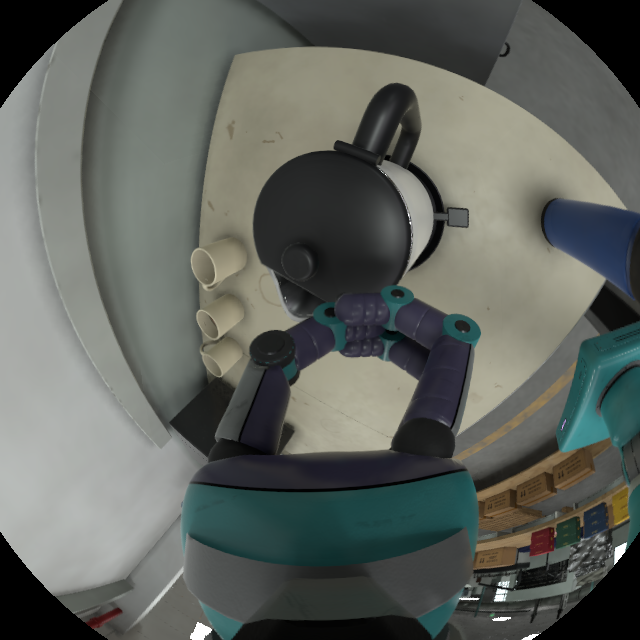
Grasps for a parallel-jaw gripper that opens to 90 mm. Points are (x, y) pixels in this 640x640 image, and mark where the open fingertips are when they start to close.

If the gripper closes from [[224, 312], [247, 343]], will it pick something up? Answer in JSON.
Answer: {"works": false, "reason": "finger_hits_object"}

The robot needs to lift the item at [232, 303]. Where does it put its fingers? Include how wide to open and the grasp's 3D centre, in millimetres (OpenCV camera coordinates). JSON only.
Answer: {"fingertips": [[210, 299], [232, 329]], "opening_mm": 86, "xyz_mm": [-224, -12, 492]}

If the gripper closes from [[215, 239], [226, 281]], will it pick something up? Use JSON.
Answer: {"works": true}

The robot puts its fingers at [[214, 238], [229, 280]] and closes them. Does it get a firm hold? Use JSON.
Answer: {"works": true}

